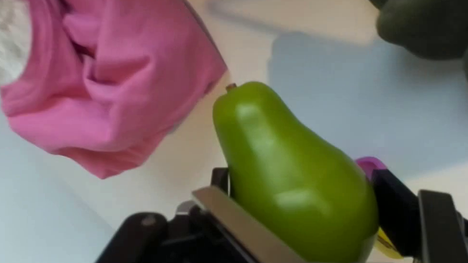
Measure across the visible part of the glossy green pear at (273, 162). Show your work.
Real span ≈ 8.9 cm
Endpoints: (212, 109), (371, 247)
Span in the image = √((371 − 212)² + (247 − 109)²) = 211 px
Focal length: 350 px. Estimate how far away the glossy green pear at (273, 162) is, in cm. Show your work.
Depth = focal length × real span ÷ span in the image = 350 × 8.9 ÷ 211 = 14.8 cm
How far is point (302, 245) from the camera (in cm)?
13.1
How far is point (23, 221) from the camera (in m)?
0.562
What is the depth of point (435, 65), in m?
0.196
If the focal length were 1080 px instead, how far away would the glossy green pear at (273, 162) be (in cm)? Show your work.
Depth = focal length × real span ÷ span in the image = 1080 × 8.9 ÷ 211 = 45.6 cm
